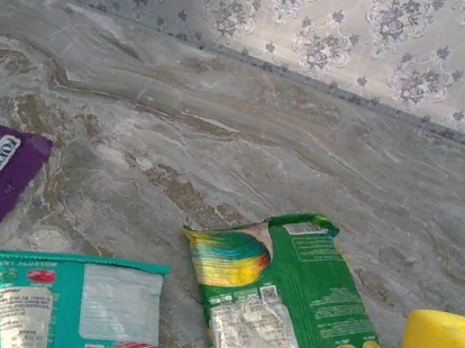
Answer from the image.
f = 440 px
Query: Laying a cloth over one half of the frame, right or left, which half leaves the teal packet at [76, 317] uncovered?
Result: right
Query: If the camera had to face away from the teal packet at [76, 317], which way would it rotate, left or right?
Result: right
